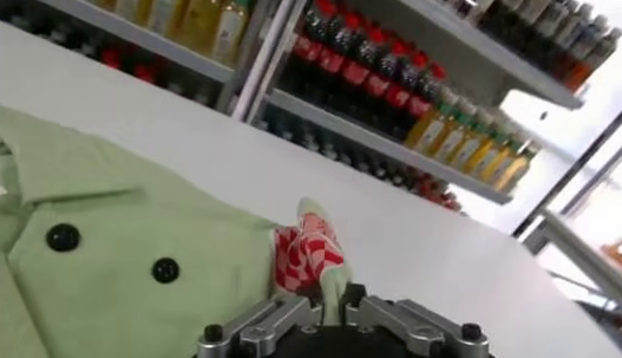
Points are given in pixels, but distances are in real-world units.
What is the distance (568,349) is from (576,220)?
7.838 ft

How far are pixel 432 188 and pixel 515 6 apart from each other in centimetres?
60.0

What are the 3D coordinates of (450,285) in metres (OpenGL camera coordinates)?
(0.159, -0.122, -0.442)

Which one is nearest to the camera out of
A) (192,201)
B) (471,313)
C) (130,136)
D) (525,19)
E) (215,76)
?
(192,201)

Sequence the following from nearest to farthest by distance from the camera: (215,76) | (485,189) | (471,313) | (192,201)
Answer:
(192,201) → (471,313) → (215,76) → (485,189)

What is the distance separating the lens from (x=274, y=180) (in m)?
0.43

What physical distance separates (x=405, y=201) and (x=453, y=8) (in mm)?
671

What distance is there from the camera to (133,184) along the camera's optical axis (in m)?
0.28

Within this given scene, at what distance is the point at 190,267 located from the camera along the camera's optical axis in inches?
10.12

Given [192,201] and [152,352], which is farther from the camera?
[192,201]

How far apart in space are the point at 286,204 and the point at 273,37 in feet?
1.73

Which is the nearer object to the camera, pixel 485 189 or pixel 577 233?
pixel 577 233

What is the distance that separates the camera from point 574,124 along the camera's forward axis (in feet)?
6.74

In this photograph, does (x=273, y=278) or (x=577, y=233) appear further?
(x=577, y=233)

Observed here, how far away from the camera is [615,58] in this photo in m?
1.90

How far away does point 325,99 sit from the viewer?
1.05m

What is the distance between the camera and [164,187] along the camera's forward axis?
295mm

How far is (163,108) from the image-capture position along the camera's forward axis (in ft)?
1.44

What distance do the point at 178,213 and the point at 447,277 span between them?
32.3cm

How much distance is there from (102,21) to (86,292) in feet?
2.65

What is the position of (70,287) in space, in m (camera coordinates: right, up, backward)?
(-0.130, -0.059, -0.205)

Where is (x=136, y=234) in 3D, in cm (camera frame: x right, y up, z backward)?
(-11.5, -3.6, -25.2)

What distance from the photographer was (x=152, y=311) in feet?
0.78
